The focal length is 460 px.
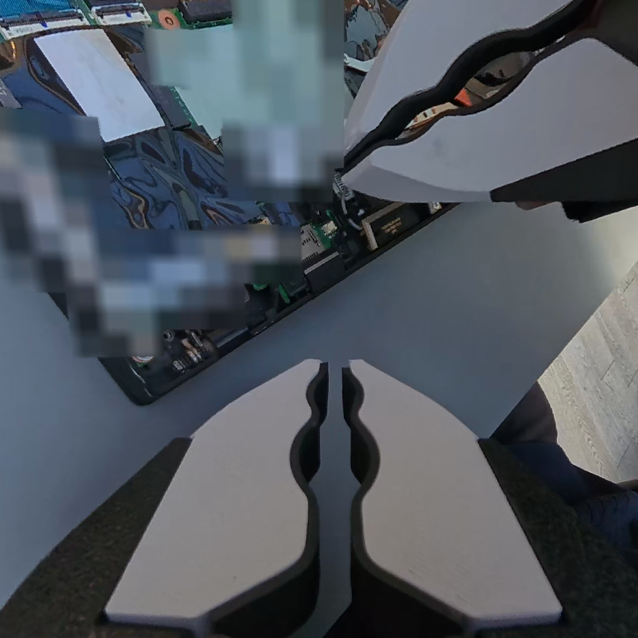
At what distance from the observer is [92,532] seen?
0.071 meters

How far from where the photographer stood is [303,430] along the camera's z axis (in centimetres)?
9.4

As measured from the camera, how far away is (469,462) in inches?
3.28

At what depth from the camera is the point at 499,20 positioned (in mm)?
133

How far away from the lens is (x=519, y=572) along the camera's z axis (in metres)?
0.061

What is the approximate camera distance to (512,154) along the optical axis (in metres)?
0.136

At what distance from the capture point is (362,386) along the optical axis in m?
0.110

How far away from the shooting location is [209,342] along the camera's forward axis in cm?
13.7

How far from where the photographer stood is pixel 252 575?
0.062 meters
